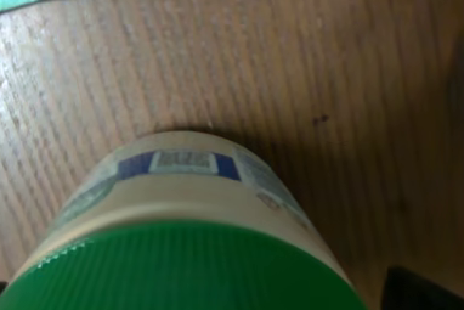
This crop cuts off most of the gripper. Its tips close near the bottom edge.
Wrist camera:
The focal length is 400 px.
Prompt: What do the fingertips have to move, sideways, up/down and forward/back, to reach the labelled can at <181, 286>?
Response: left by 0.1 cm, up by 3.2 cm, back by 2.8 cm

